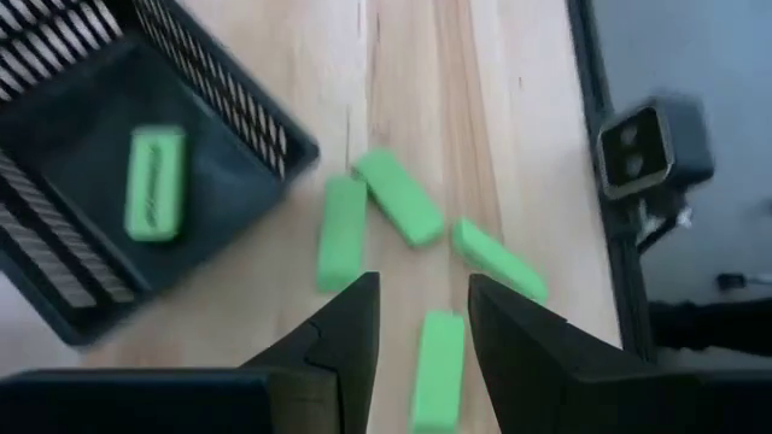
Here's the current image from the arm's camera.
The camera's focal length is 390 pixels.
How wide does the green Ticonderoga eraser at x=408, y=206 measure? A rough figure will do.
~2 centimeters
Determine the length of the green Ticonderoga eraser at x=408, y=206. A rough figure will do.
~6 centimeters
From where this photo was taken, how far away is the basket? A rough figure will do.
~21 centimeters
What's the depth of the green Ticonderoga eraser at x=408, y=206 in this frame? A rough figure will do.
~21 centimeters
